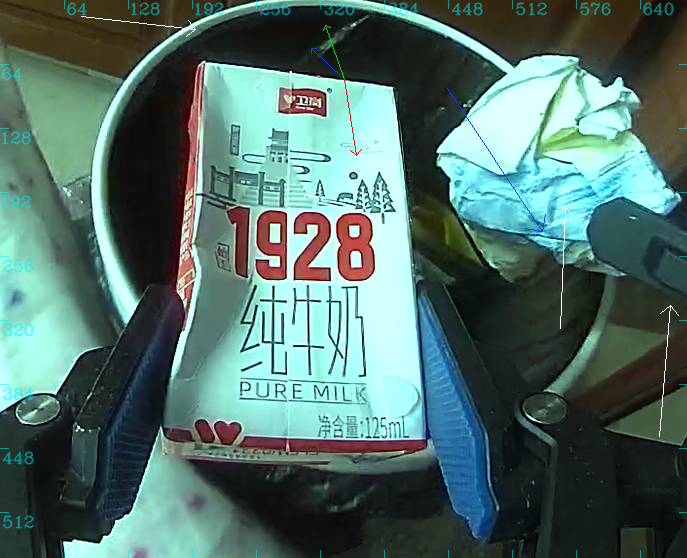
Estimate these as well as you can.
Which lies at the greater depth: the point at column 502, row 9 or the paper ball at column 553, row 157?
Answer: the point at column 502, row 9
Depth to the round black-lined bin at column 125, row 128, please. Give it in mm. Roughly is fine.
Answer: roughly 195 millimetres
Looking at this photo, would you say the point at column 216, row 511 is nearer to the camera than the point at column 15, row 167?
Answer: yes
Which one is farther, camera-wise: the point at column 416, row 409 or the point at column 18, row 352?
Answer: the point at column 18, row 352
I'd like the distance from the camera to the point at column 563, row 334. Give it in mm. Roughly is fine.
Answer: roughly 214 millimetres
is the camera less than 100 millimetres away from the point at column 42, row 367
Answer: no
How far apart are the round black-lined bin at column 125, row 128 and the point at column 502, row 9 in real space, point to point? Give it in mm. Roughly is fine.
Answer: roughly 510 millimetres
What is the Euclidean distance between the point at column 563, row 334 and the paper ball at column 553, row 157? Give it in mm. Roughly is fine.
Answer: roughly 74 millimetres
